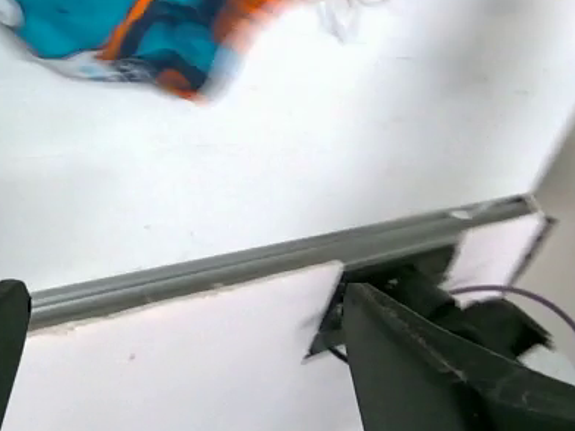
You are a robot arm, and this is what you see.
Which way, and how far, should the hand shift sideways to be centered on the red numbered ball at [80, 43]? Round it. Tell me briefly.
This photo doesn't show any red numbered ball.

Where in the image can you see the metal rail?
[260, 261]

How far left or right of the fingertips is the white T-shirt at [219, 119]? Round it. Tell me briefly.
This image doesn't seem to have a white T-shirt in it.

